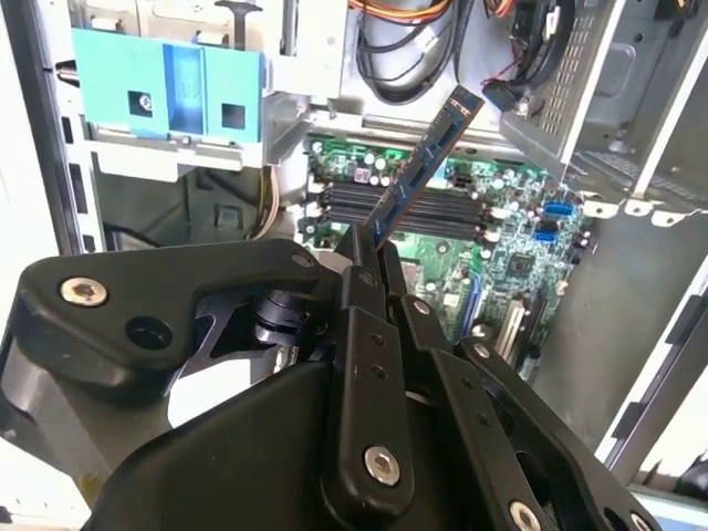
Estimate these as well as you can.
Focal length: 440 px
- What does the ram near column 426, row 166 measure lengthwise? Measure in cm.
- Around 5.6 centimeters, longest side.
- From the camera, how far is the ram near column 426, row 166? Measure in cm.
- It's roughly 14.2 centimeters from the lens.
